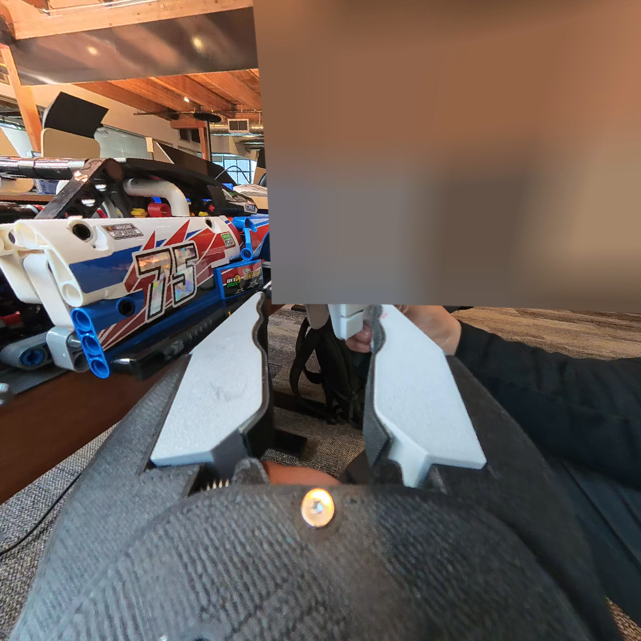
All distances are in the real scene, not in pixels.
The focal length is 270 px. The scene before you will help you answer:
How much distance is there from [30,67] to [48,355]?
25.291 ft

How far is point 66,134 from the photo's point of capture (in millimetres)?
1548

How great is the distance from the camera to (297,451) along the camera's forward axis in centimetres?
85.0

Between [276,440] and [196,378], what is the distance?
0.90 metres

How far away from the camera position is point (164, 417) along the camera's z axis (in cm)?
7.0

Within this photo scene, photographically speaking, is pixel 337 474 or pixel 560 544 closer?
pixel 560 544

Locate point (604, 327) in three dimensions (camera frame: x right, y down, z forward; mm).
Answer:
(2284, 58, 2164)

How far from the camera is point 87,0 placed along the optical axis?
12.471 feet

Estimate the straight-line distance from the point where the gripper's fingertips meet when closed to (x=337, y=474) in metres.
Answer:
0.82

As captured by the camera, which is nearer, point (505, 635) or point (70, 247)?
point (505, 635)

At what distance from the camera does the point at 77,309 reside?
7.8cm

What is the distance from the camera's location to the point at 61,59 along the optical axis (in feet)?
14.14

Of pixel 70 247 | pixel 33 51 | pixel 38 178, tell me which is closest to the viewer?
pixel 70 247

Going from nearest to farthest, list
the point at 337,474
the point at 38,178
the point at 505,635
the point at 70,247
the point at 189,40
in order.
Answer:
the point at 505,635
the point at 70,247
the point at 38,178
the point at 337,474
the point at 189,40

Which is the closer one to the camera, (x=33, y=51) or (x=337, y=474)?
(x=337, y=474)

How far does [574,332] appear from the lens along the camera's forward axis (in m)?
2.03

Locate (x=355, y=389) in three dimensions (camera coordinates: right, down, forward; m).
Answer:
(0.114, 0.223, 0.872)

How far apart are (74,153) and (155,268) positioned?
232.1 cm

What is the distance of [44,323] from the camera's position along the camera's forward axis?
97 mm

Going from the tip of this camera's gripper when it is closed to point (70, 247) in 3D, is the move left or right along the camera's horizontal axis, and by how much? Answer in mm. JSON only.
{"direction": "left", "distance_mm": 69}

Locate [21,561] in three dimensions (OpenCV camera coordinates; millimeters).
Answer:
(-642, 518, 578)

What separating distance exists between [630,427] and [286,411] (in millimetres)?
960

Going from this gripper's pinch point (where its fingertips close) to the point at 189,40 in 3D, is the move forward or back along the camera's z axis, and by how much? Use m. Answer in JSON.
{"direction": "forward", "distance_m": 3.569}

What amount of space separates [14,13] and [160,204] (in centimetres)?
767.6

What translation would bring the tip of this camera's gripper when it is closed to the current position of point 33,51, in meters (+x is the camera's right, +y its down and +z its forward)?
(-4.643, -4.341, 4.204)

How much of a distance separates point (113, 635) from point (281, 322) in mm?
1850

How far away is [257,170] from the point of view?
2.90m
